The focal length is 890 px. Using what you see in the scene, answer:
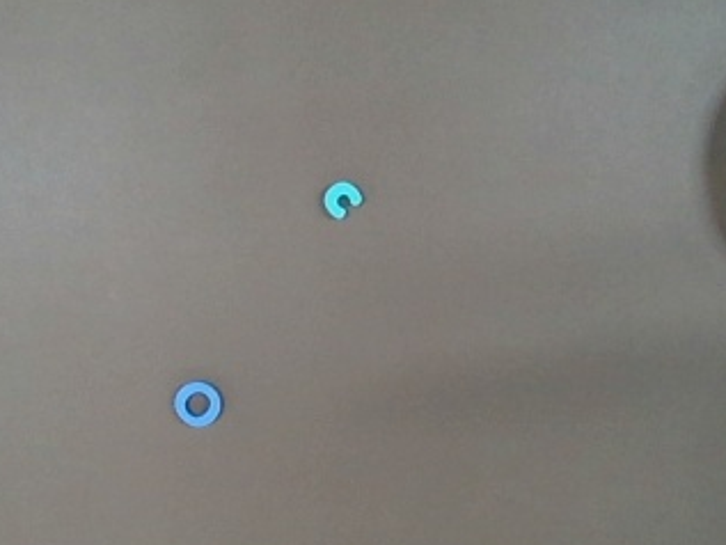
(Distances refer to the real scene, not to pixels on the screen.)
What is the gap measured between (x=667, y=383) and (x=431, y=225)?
0.676ft

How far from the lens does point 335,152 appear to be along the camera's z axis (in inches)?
24.80

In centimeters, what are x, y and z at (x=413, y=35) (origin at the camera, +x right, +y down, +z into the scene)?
(3.3, -16.4, 62.9)

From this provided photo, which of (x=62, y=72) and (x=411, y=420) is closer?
(x=62, y=72)

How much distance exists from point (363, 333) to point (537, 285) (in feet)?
0.421

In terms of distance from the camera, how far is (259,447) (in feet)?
2.106

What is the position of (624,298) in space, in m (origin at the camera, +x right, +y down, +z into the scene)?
(0.184, 0.019, 0.660)

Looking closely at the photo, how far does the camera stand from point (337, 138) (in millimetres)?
629

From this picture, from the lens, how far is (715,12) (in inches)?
25.60

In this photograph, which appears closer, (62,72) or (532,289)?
(62,72)

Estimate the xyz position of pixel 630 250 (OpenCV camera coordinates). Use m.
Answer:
(0.187, -0.015, 0.658)

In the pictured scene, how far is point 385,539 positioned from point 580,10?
40.1 centimetres

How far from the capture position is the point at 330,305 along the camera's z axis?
63.9cm

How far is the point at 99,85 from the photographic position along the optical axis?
0.609 metres

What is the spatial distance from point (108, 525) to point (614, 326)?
0.395 m

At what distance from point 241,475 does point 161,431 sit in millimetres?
67

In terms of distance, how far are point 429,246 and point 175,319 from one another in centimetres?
18.9

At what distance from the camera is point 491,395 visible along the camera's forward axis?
65.6 centimetres

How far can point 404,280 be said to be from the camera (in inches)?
25.30

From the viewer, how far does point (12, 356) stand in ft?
2.025
